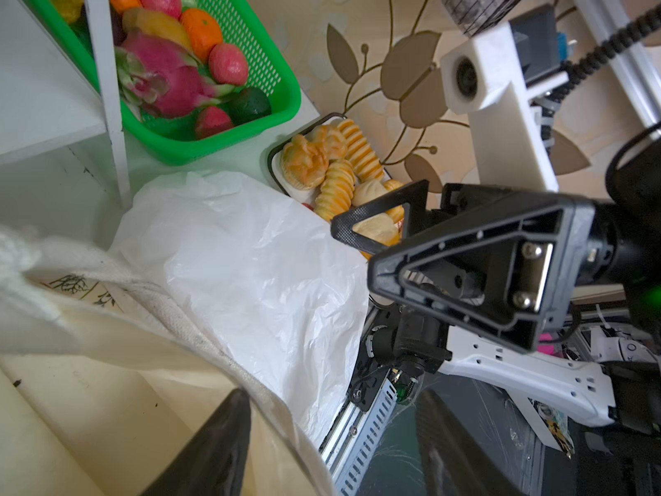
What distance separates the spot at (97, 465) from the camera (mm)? 282 mm
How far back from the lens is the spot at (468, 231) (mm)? 115 mm
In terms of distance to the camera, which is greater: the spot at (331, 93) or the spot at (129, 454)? the spot at (331, 93)
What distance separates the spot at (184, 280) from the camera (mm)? 316 mm
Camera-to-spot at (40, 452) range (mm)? 266 mm
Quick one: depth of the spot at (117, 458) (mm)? 290 mm
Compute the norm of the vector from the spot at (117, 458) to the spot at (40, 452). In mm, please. 63 mm
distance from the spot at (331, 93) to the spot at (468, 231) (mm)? 623 mm
